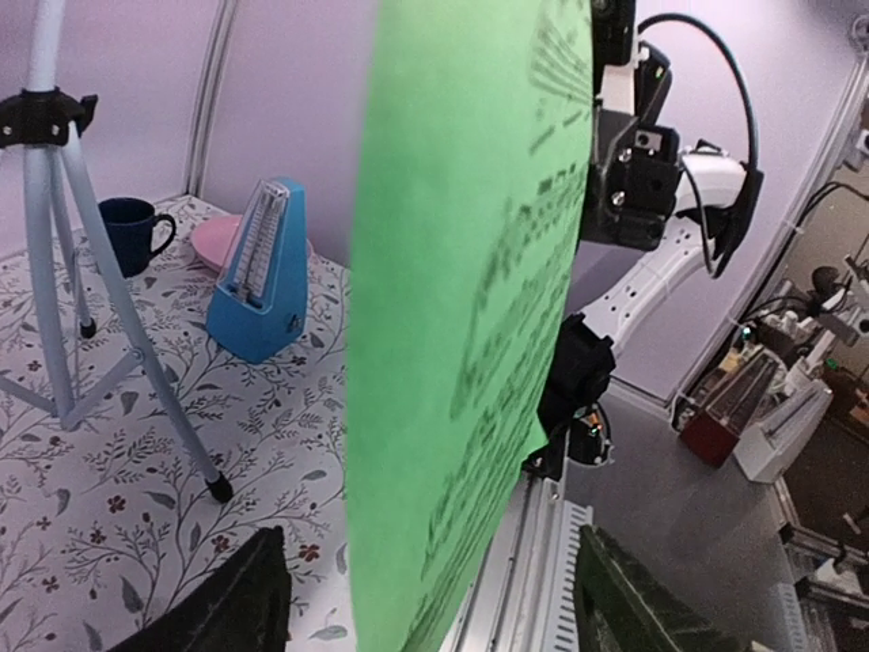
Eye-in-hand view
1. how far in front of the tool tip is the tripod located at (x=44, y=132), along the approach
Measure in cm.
The tripod located at (x=44, y=132): 14.9 centimeters.
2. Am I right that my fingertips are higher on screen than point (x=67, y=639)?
Yes.
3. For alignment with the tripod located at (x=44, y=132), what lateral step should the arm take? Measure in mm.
Looks like 220 millimeters left.
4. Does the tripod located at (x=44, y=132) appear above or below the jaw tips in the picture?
In the picture, the tripod located at (x=44, y=132) is above the jaw tips.
